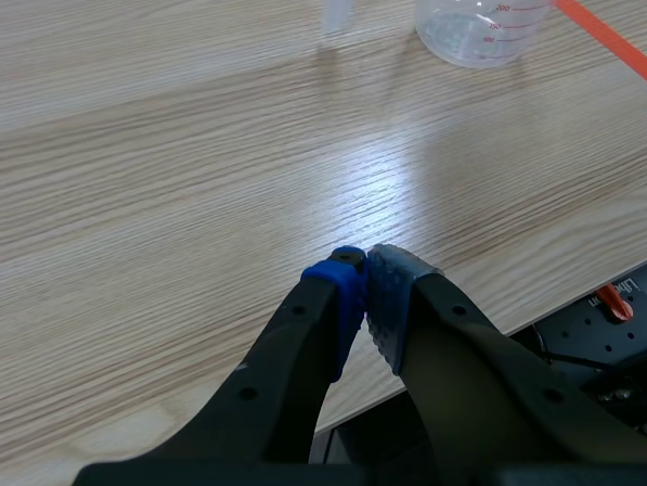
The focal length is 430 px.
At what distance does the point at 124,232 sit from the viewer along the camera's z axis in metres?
0.199

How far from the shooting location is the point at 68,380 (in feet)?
0.540

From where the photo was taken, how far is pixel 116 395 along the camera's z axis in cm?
16.2

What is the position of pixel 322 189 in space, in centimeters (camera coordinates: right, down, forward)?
(0.0, -2.7, 21.7)

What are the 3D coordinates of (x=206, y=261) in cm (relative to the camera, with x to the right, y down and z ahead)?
(-5.2, 0.9, 19.3)

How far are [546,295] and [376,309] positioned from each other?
11.7 cm

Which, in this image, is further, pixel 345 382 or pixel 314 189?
pixel 314 189

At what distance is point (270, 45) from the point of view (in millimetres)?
272

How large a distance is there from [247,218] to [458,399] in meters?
0.147

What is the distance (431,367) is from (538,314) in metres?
0.122

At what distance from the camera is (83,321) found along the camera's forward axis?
0.580 feet

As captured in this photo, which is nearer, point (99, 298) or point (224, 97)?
point (99, 298)

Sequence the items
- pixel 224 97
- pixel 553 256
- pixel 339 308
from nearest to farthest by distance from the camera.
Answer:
pixel 339 308, pixel 553 256, pixel 224 97

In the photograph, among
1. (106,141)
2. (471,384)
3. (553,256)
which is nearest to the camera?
(471,384)

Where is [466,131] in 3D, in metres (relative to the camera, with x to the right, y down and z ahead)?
(0.082, -0.063, 0.242)

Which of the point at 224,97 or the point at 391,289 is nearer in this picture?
the point at 391,289

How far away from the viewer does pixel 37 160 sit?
8.58 inches

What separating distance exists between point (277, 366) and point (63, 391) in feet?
0.438

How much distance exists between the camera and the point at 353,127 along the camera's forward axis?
23.9 centimetres

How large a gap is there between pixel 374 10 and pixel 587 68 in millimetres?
149

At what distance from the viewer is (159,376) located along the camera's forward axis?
6.56 inches

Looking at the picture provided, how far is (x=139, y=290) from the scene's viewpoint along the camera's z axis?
18.5 cm

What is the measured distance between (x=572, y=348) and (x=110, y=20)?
1.501 ft
